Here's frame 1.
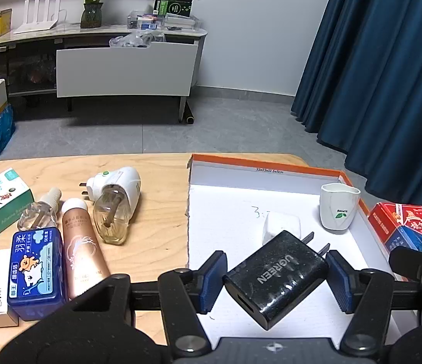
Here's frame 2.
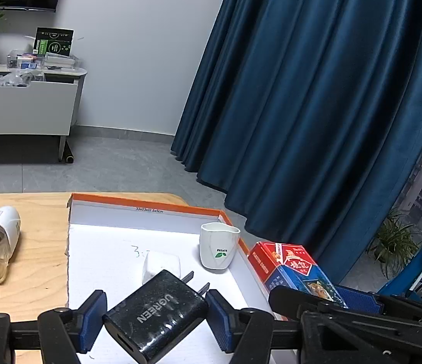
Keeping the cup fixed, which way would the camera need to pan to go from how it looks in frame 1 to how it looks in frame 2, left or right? right
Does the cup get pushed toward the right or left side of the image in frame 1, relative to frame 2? right
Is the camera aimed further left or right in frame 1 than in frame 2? left
